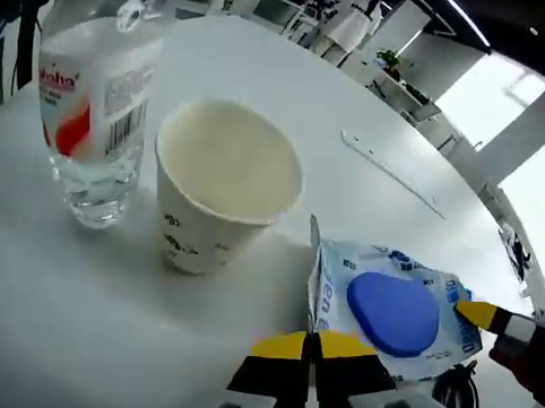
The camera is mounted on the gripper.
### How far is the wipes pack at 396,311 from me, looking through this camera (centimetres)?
about 15.1 centimetres

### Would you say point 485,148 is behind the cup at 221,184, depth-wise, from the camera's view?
yes

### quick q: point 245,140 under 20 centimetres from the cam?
yes

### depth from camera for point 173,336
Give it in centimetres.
about 11.1 centimetres

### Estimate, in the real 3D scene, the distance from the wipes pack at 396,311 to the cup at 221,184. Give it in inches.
about 6.1 inches

